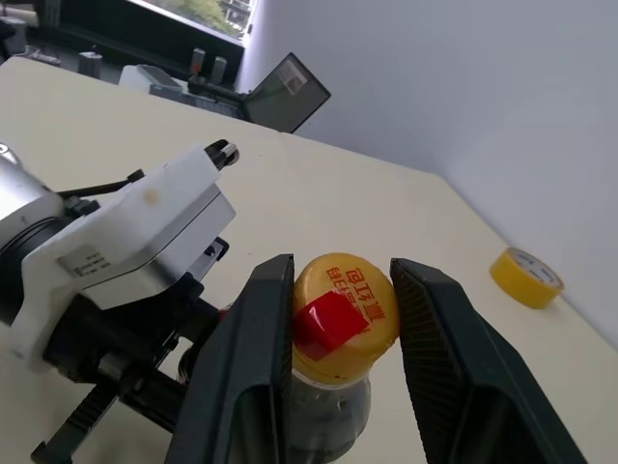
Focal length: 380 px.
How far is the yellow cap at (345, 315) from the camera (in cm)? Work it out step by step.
True span ≈ 3.1 cm
Opposite edges: (345, 253), (345, 382)
Span in the image = 382 - 253 = 129 px
Depth = focal length × true span / span in the image = 380 × 3.1 / 129 = 9.1 cm
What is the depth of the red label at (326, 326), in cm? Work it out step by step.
True span ≈ 1.1 cm
Opposite edges: (311, 303), (339, 346)
Span in the image = √((339 - 311)² + (346 - 303)²) = 51 px
Depth = focal length × true span / span in the image = 380 × 1.1 / 51 = 8.2 cm
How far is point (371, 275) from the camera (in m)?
0.09
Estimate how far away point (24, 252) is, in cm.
12.5
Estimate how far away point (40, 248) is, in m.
0.11
